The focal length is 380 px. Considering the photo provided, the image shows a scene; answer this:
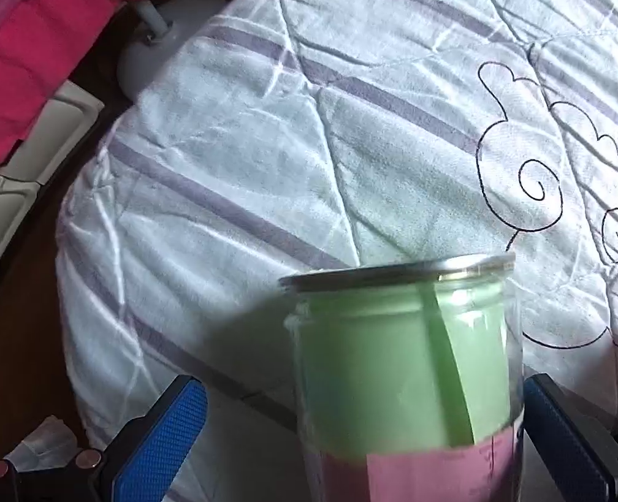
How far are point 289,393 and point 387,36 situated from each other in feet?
0.48

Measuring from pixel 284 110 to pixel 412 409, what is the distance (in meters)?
0.12

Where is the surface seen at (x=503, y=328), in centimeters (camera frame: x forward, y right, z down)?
(7.9, 4.5, 1.8)

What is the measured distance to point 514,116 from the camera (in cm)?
12.8

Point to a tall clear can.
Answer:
[412,448]

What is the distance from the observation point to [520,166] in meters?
0.13

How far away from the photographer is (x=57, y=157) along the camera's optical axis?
0.82 m

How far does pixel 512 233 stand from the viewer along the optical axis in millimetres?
125

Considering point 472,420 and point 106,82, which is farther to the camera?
point 106,82

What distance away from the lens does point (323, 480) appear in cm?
8.3

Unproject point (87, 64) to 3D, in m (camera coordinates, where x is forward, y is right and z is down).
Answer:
(0.809, -0.620, -0.509)

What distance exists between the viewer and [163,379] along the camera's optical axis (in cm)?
14.1

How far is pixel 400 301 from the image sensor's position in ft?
0.24

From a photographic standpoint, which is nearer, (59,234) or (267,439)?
(267,439)

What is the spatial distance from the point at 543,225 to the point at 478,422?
0.290ft

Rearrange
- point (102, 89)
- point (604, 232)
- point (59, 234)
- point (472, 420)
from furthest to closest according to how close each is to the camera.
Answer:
point (102, 89) > point (59, 234) > point (604, 232) > point (472, 420)

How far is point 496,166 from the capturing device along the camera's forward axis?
0.13 m

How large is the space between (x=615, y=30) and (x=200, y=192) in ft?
0.72
